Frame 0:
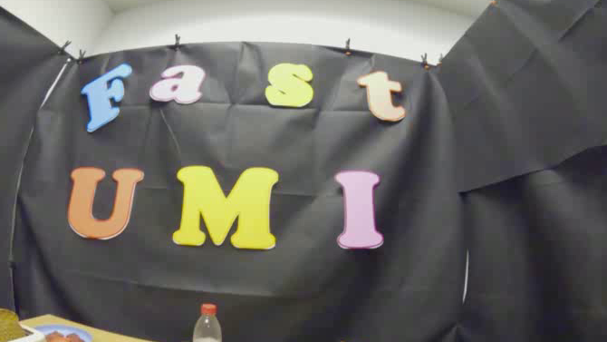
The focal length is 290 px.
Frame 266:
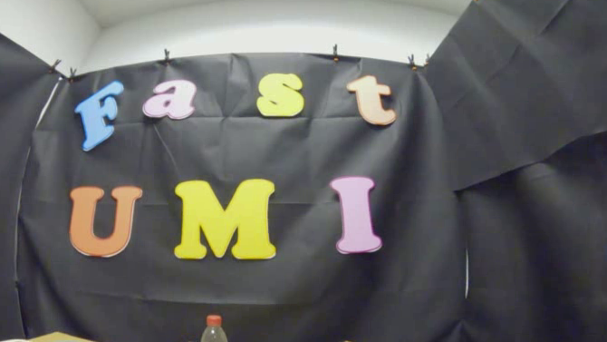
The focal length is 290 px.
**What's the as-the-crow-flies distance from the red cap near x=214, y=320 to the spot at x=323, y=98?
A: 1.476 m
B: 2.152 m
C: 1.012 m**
C

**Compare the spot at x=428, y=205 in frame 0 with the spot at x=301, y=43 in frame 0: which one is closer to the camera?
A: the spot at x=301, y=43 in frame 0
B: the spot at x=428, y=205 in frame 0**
B

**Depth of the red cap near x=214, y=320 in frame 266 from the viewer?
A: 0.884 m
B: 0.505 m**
B

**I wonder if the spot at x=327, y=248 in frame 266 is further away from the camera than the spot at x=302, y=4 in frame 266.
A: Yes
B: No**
B

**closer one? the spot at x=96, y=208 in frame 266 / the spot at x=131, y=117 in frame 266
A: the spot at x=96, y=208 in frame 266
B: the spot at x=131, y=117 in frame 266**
A

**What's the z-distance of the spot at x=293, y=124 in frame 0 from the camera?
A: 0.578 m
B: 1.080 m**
B

